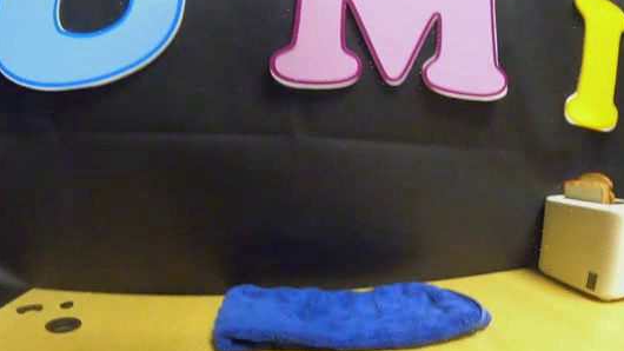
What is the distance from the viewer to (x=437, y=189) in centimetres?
52.0

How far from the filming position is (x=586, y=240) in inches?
18.17

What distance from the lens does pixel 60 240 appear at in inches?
18.37

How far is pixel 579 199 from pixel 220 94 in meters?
0.579

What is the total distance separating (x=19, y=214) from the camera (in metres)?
0.434

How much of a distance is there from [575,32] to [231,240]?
683 mm

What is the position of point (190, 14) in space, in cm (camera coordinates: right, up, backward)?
(-14.5, 22.6, -40.6)

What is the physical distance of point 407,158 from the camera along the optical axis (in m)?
0.499

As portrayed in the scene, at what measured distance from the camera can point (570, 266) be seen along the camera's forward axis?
49.7 centimetres

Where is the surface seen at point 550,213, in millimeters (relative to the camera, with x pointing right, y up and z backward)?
(412, -66, -555)

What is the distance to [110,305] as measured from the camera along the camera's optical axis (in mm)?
482

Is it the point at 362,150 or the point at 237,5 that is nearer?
the point at 237,5

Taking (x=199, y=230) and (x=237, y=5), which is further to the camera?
(x=199, y=230)

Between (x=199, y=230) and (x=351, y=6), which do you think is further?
(x=199, y=230)

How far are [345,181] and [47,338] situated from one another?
1.528ft

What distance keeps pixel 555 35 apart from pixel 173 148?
0.612m

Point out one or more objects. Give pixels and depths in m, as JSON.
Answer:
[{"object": "white toaster", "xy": [597, 243], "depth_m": 0.438}, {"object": "folded blue cloth", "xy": [350, 316], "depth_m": 0.453}]

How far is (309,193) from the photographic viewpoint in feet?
1.621
